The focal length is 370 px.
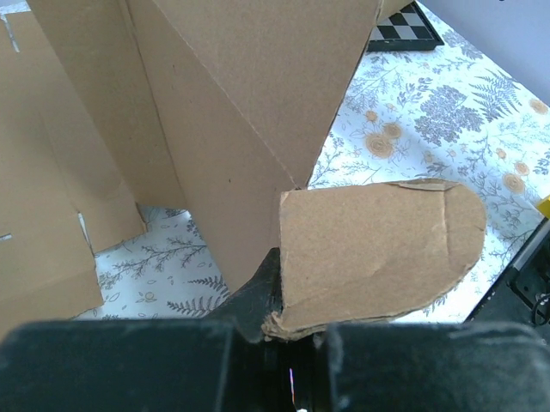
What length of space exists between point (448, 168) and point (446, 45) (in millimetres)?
302

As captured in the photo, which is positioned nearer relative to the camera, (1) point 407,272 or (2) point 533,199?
(1) point 407,272

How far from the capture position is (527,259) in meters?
0.466

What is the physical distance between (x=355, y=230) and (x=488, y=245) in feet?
1.545

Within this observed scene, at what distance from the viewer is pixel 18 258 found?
0.366 meters

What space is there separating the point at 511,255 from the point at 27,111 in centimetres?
63.0

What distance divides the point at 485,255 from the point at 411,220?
0.454 metres

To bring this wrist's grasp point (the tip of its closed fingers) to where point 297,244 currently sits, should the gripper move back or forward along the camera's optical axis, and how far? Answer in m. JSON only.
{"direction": "back", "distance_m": 0.062}

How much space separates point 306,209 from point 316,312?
2.5 cm

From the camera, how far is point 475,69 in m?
0.662

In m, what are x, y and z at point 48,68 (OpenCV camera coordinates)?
(-0.284, -0.173, 0.481)

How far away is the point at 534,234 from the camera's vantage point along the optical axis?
0.493 metres

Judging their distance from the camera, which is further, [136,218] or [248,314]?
[136,218]

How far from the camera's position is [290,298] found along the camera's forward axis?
0.290ft

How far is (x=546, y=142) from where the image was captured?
0.598 metres

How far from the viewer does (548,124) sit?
62.3 centimetres

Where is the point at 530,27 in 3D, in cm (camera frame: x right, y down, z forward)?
(45.7, -31.9, 62.8)

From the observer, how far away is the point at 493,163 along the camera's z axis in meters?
0.550

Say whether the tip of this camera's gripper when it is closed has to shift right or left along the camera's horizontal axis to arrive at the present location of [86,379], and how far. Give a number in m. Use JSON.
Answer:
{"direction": "left", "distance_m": 0.023}

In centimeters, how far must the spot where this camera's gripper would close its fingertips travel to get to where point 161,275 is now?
26.9

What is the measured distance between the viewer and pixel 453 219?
8.3cm

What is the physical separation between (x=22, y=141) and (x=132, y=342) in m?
0.483

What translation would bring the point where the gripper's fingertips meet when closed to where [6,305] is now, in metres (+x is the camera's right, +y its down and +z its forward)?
(-0.249, 0.069, 0.196)

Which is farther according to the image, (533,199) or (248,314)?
(533,199)

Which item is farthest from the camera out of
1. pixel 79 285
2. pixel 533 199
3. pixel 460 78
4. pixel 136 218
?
pixel 460 78

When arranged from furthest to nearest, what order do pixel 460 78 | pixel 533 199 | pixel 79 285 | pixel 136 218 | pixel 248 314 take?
pixel 460 78 → pixel 533 199 → pixel 136 218 → pixel 79 285 → pixel 248 314

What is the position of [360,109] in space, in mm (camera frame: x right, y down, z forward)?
(130, -147, 554)
